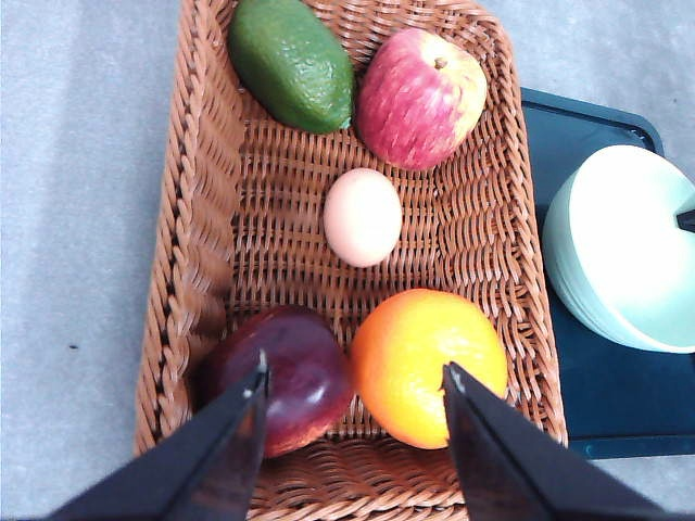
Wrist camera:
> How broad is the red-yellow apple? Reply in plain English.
6.8cm
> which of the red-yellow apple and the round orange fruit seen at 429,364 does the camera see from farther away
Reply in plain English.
It's the red-yellow apple.
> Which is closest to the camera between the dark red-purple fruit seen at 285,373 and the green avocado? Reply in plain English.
The dark red-purple fruit sits closer.
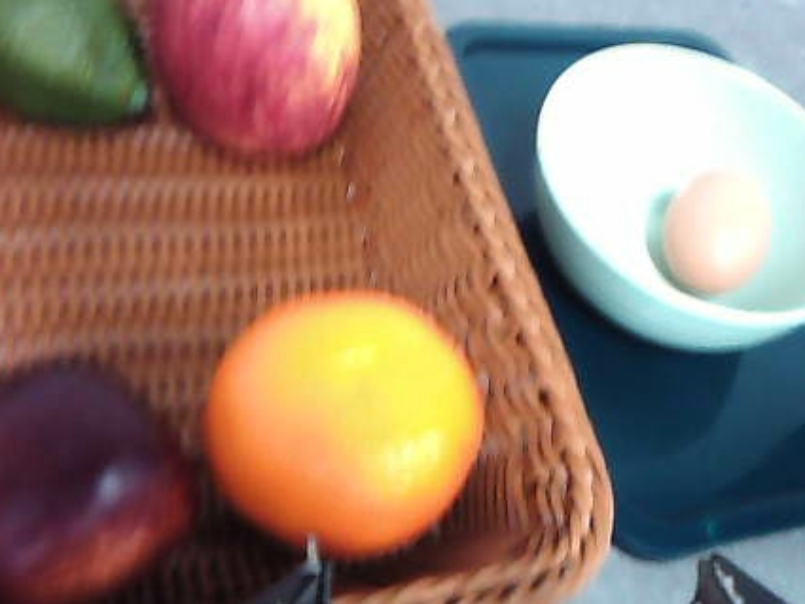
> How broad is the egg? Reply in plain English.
4.3cm
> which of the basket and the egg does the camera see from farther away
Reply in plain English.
It's the egg.
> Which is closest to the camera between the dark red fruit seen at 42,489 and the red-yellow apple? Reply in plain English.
The dark red fruit sits closer.
